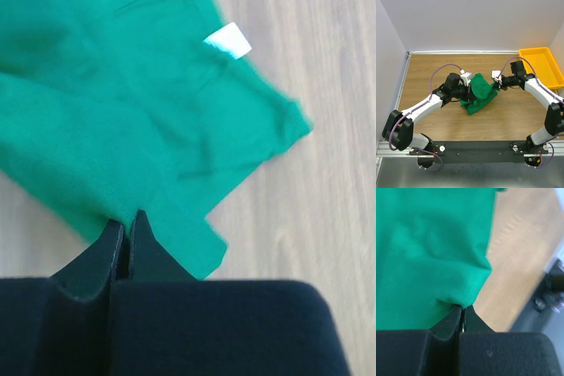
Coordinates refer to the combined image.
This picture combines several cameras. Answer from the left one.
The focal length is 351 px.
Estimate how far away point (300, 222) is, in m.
0.33
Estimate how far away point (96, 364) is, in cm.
6.2
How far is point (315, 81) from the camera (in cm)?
34.7
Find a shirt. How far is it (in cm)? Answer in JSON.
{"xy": [97, 91], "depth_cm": 27.6}
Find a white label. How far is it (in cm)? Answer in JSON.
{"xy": [227, 41], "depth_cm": 32.4}
